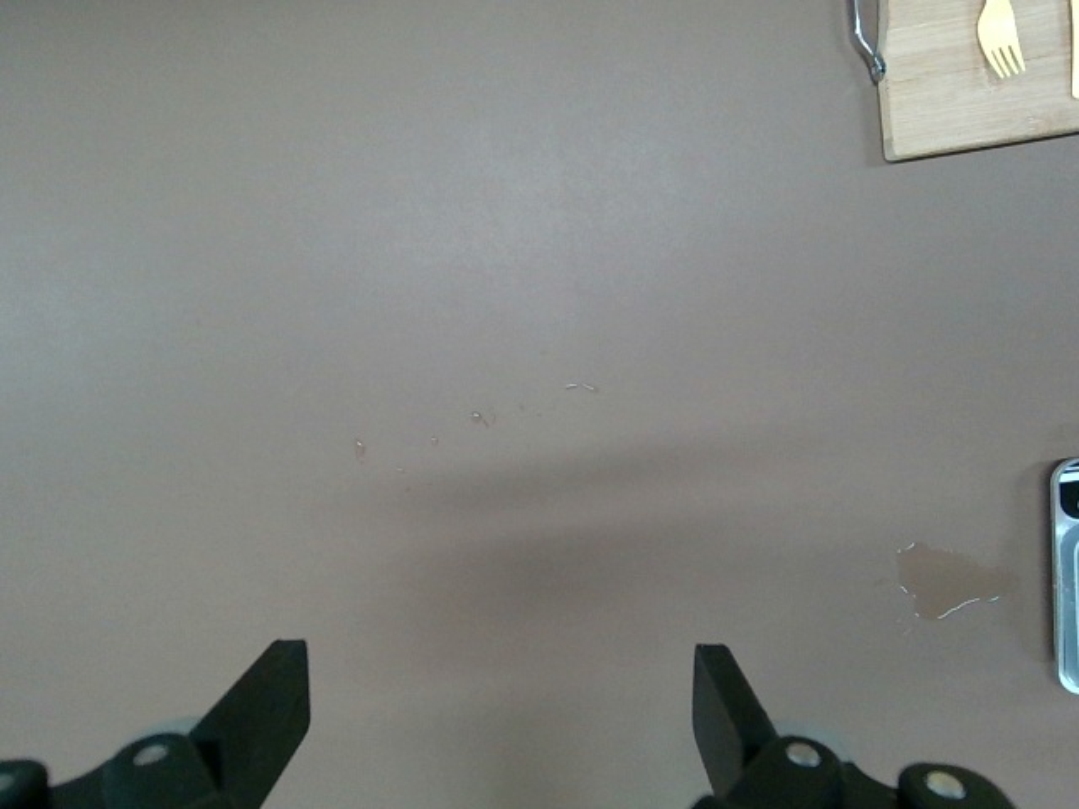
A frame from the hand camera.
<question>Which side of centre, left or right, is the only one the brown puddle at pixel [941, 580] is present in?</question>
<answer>right</answer>
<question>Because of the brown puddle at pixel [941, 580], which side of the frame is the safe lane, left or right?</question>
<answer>left</answer>
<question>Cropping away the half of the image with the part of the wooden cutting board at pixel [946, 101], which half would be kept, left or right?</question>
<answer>left</answer>
